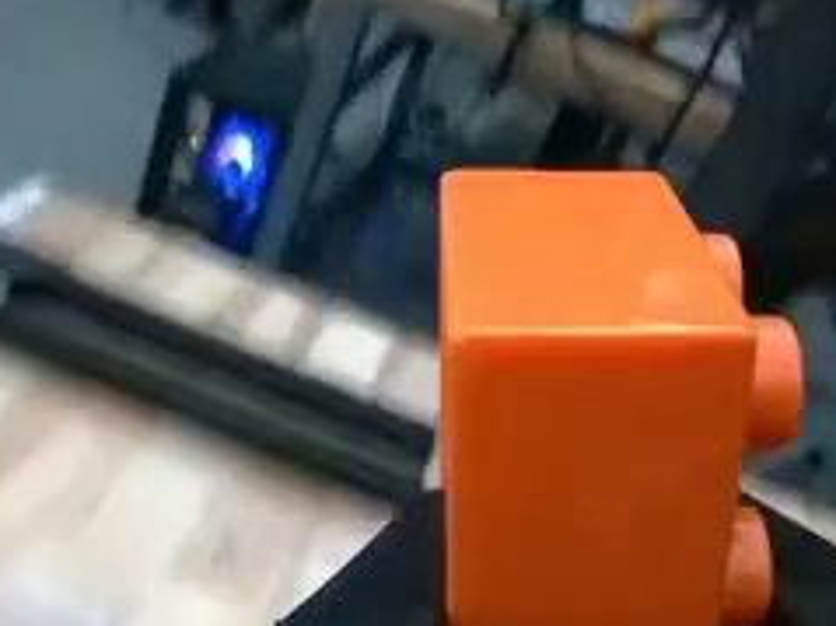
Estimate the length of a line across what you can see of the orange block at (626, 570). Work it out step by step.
Actual span: about 1.9 cm
Endpoints: (449, 570), (725, 570)
Span in the image = 725 - 449 = 276 px
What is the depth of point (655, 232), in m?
0.083
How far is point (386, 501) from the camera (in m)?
0.630
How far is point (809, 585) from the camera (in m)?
0.083
